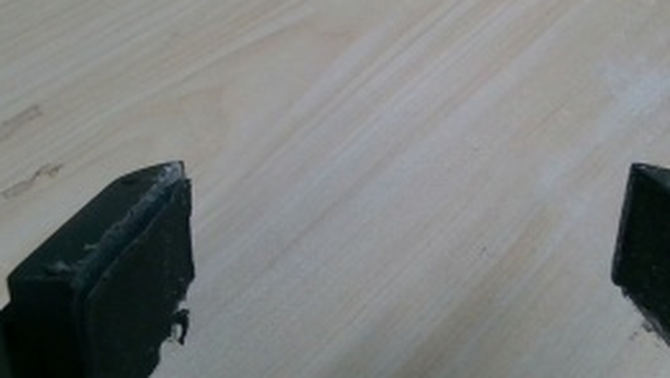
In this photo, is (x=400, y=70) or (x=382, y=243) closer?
(x=382, y=243)

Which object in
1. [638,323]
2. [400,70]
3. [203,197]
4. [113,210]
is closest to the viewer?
[113,210]

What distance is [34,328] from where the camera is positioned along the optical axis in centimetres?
6.8

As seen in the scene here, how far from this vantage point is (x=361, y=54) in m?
0.208

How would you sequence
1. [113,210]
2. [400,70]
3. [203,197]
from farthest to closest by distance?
[400,70], [203,197], [113,210]

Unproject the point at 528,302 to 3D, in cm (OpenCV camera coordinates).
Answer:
(5.6, 3.3, 16.2)

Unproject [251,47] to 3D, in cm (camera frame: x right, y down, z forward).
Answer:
(-3.2, -5.4, 21.0)

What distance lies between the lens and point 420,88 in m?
0.200

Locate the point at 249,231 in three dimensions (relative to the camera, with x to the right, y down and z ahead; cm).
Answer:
(-2.6, 1.3, 17.4)

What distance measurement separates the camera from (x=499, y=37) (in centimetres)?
21.2

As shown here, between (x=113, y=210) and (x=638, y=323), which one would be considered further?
(x=638, y=323)

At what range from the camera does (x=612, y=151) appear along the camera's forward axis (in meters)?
0.186

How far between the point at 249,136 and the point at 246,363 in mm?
75

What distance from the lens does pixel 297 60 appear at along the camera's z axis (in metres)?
0.207

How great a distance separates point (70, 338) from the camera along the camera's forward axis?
0.067m

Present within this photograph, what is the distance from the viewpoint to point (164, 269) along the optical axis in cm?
8.7

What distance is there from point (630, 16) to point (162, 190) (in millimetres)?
208

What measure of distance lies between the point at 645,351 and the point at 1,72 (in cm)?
23.4

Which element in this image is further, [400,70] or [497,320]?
[400,70]

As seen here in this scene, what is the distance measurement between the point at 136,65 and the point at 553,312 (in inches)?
6.55

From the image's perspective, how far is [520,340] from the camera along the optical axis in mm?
157

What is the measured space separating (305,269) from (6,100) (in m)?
0.126

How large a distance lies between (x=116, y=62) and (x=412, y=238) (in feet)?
0.420
